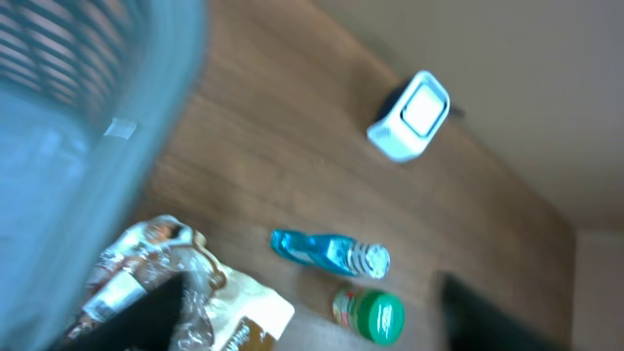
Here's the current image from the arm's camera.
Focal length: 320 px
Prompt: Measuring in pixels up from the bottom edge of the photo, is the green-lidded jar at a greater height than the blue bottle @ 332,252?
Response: no

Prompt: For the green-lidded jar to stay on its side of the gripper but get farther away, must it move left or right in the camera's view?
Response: right

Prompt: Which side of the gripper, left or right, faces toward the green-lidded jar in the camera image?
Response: right

